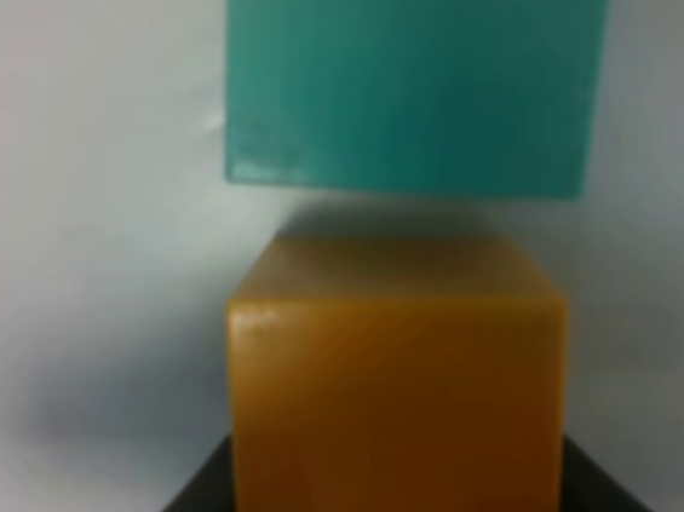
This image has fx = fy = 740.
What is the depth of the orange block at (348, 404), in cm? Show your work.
True size ≈ 4.0 cm
Endpoints: (233, 404), (562, 404)
Apparent size = 562 - 233 = 329 px
Depth = focal length · true size / apparent size = 740 · 4.0 / 329 = 9.0 cm
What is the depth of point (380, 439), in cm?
9.0
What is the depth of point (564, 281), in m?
0.127
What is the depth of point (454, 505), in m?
0.093
